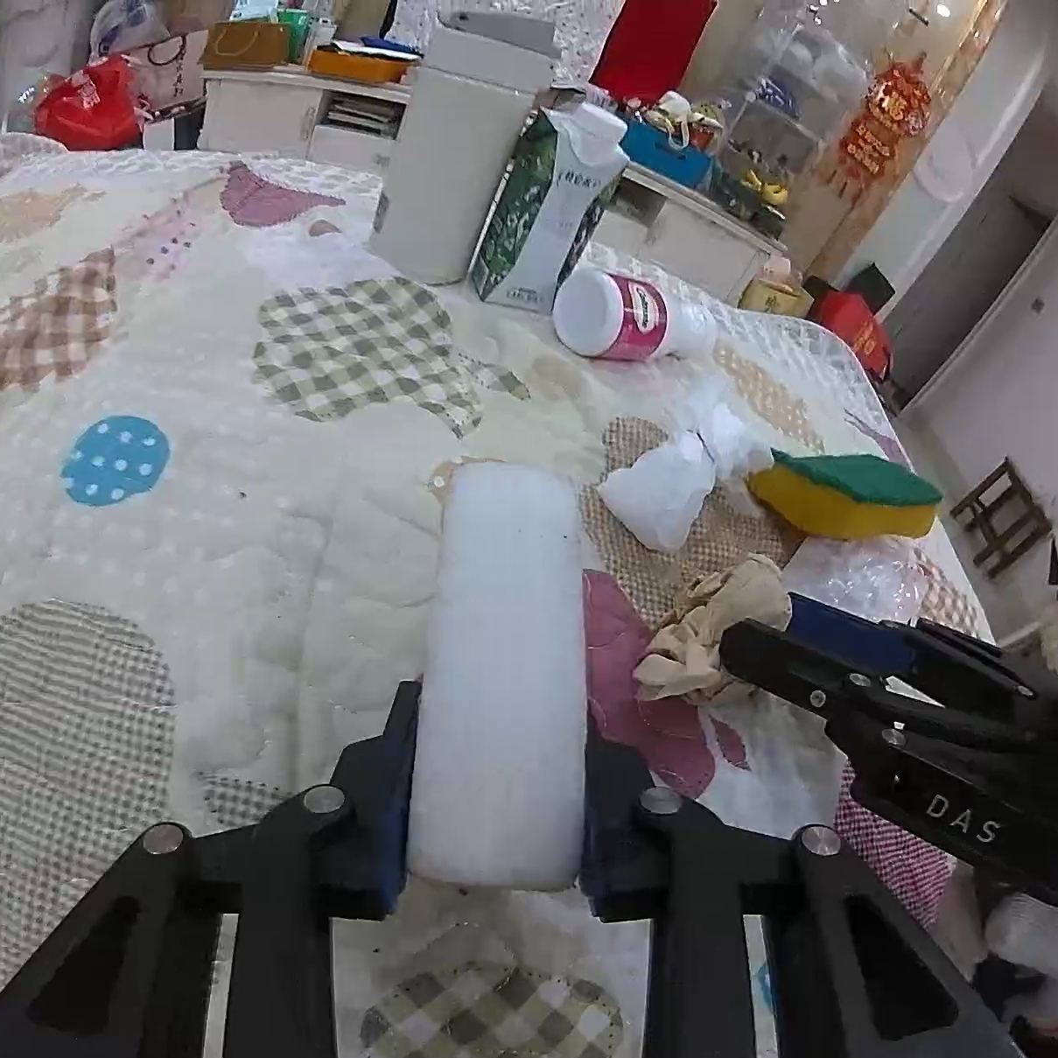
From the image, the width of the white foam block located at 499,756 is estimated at 2.9 cm.
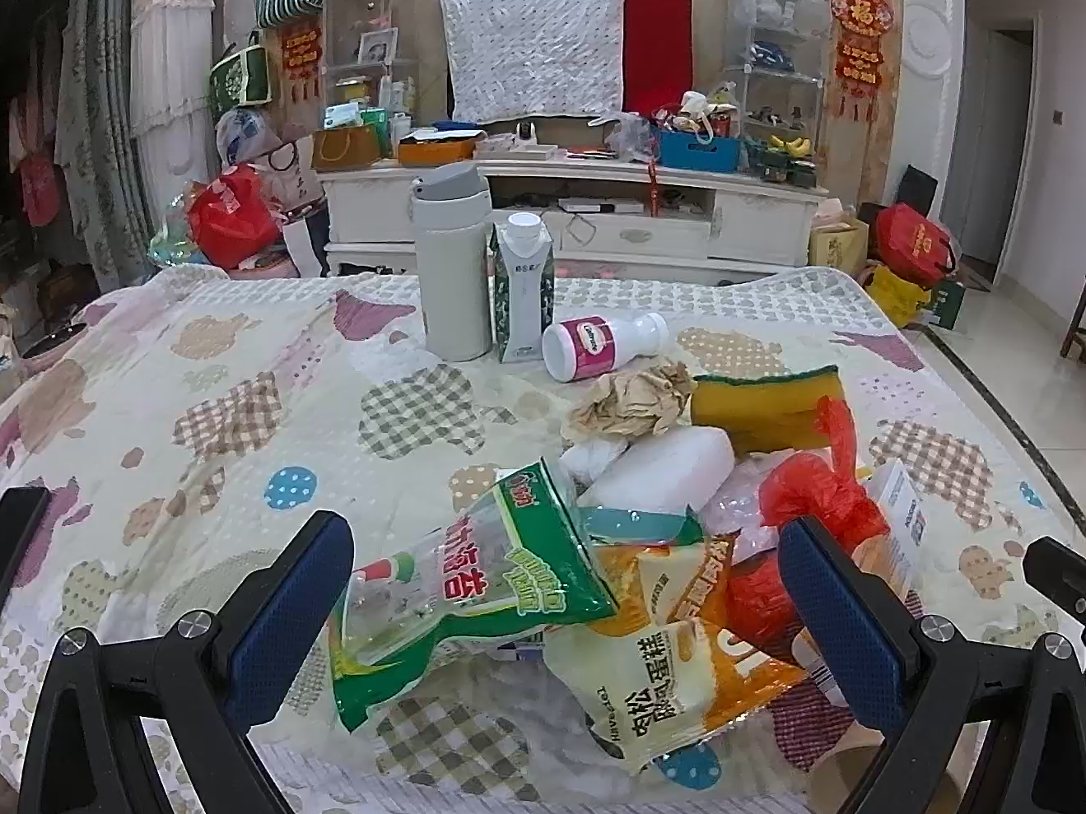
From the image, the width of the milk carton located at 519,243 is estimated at 5.0 cm.
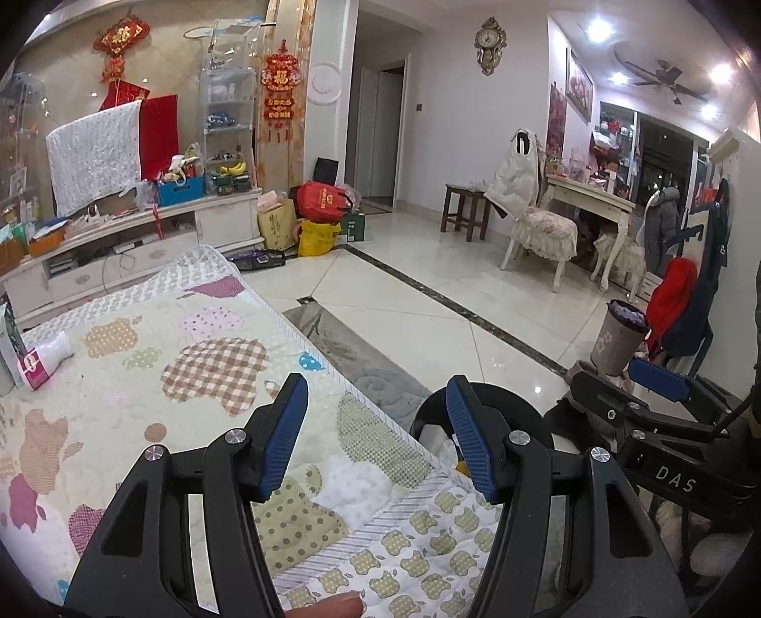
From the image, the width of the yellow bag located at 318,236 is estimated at 23.7 cm.
